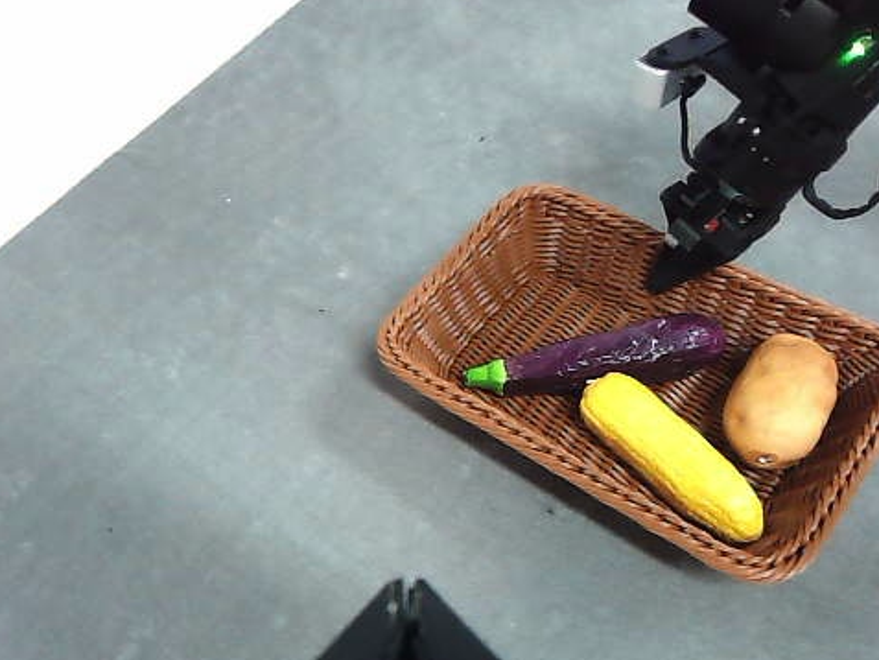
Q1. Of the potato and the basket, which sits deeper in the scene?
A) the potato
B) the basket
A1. B) the basket

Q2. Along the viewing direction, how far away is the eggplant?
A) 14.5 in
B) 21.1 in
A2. B) 21.1 in

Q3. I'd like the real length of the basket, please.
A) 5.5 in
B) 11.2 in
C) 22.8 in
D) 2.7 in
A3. B) 11.2 in

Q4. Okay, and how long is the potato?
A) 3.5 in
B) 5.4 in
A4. A) 3.5 in

